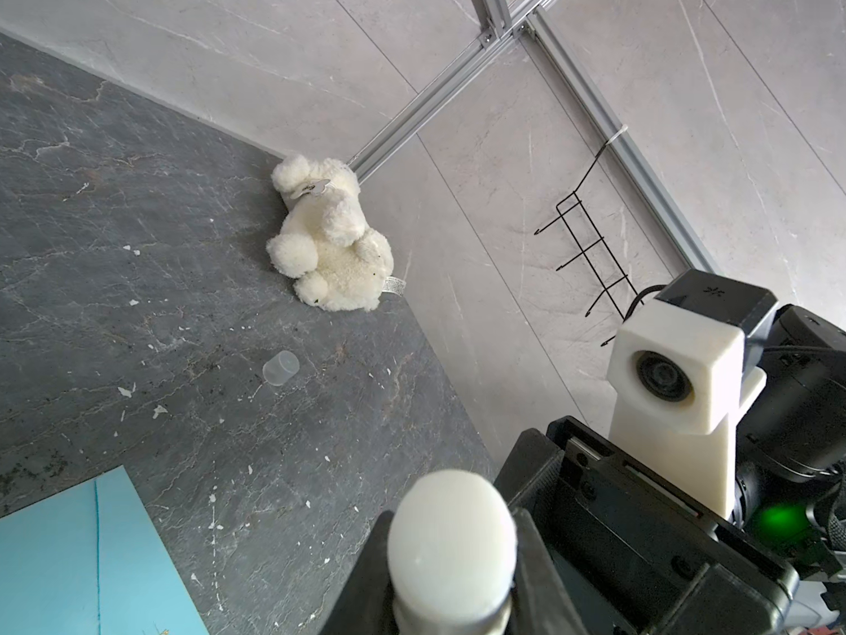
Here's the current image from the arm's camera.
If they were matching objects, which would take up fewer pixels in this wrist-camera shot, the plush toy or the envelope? the plush toy
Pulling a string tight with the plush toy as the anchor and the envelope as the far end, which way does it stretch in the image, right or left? left
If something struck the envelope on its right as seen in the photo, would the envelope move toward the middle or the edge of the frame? the edge
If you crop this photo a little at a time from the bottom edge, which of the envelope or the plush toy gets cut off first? the envelope
